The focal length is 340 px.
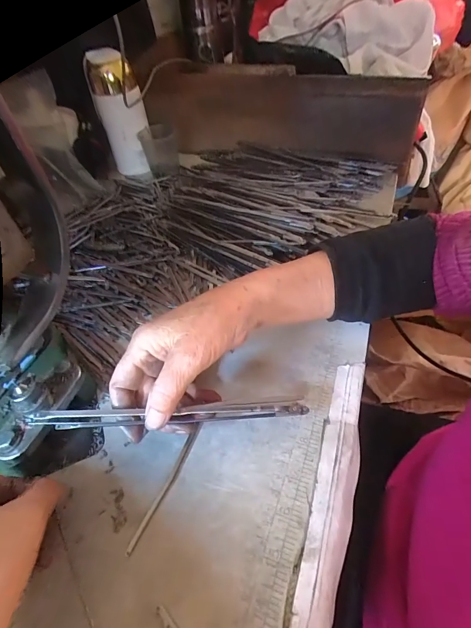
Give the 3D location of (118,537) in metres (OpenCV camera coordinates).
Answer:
(-0.077, 0.147, 0.226)

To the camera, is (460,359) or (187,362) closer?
(187,362)

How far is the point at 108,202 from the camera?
0.465 m

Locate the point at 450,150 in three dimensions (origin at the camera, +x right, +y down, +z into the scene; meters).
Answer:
(0.865, -0.658, 1.385)

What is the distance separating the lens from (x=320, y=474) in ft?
0.785

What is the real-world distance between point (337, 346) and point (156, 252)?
0.230 metres

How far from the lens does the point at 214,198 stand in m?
0.433

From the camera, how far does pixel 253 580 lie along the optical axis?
20.6 cm

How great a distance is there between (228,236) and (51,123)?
30.8cm

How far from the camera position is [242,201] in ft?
1.399

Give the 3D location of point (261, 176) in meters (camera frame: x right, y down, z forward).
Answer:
(0.036, -0.193, 0.482)

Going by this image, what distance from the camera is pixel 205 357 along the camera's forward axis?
0.231 metres

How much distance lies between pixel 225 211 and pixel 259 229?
0.174 ft

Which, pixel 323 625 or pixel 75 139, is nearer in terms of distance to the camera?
pixel 323 625

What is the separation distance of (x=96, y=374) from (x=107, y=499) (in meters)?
0.109

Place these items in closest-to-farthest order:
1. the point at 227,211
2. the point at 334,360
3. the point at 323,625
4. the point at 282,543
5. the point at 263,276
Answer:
the point at 323,625, the point at 282,543, the point at 263,276, the point at 334,360, the point at 227,211

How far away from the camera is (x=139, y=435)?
9.39 inches

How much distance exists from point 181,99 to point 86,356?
0.435 metres

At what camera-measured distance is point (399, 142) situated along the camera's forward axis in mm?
544

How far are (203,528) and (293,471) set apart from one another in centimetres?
7.1

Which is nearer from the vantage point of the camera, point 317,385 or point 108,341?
point 317,385

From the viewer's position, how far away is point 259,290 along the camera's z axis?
259mm

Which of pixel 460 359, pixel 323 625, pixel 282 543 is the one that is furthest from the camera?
pixel 460 359
